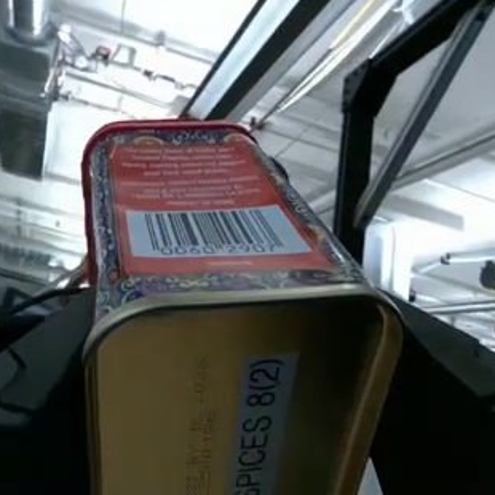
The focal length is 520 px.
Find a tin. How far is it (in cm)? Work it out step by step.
Pixel: (241, 348)
Edge pixels: (96, 308), (393, 308)
Size in the image = 393 - 96 = 297 px
Actual size: about 4.5 cm
Distance from the camera = focal length * actual size / size in the image = 520 * 4.5 / 297 = 7.9 cm
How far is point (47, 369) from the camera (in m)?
0.069
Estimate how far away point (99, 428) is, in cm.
7.8
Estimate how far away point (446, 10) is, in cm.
61.4
